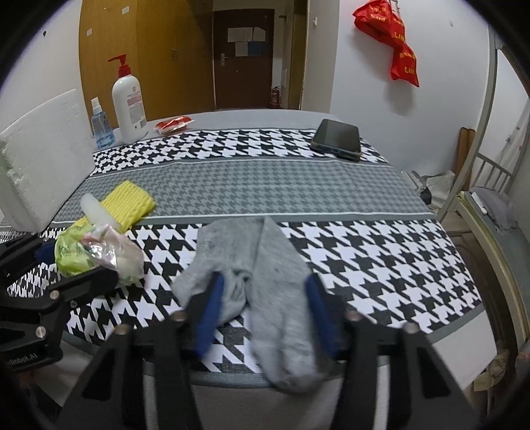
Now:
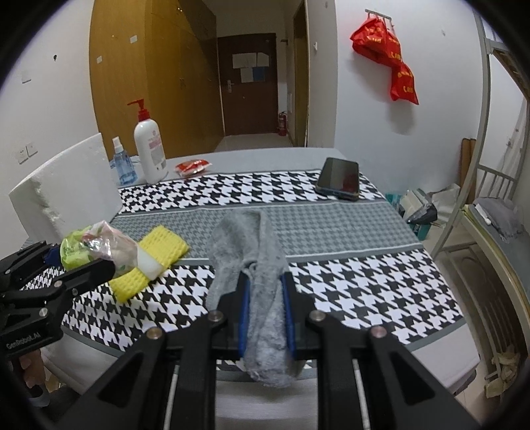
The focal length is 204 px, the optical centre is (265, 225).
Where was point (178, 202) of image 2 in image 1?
[152, 159]
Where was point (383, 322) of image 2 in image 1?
[400, 303]
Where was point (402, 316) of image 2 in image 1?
[422, 297]
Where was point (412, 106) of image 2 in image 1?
[412, 87]
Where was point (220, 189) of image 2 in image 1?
[201, 143]
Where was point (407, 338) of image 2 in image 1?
[429, 325]
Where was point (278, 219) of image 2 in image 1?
[266, 173]
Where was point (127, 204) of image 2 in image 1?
[99, 165]
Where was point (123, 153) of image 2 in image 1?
[101, 114]
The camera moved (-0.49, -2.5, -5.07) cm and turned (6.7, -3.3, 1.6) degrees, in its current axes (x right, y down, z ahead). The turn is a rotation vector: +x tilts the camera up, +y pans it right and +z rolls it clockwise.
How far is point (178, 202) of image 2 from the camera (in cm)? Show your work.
In image 1: (152, 159)
Lens distortion: too large to triangulate
Depth by eye ≈ 33.4 cm
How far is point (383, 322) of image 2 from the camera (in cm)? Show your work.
In image 1: (400, 303)
Lens distortion: too large to triangulate
Depth by eye ≈ 15.3 cm
